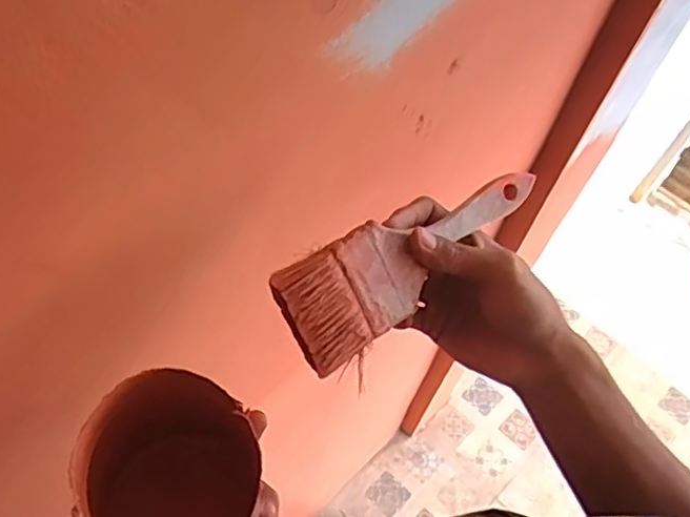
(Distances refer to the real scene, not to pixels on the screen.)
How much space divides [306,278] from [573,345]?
0.179m

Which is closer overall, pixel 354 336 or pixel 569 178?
pixel 354 336

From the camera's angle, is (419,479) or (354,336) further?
(419,479)

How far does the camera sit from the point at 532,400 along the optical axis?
0.438 m

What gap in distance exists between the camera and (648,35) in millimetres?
1045

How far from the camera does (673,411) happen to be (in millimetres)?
2384

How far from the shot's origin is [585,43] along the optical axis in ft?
3.233

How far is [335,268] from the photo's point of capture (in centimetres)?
38.3

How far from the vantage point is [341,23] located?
449 mm

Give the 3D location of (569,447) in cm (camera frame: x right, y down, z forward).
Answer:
(14.5, 12.2, 44.1)

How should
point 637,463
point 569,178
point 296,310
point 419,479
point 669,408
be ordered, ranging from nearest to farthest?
1. point 296,310
2. point 637,463
3. point 569,178
4. point 419,479
5. point 669,408

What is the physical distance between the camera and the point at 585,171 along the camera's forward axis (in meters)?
1.381

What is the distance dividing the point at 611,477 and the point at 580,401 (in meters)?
0.054

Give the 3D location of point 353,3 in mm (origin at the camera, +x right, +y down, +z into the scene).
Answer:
(6, -168, 440)

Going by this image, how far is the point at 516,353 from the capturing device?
43.2 centimetres

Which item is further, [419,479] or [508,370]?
[419,479]

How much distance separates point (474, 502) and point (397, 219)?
1881 millimetres

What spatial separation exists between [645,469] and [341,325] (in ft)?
0.724

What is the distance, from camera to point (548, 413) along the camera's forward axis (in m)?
0.439

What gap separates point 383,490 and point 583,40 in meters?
1.576

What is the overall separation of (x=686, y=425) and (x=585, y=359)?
223.5cm

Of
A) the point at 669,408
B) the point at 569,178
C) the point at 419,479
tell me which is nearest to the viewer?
the point at 569,178

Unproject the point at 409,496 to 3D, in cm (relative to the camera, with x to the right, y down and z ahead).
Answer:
(20.5, 75.6, 213.4)
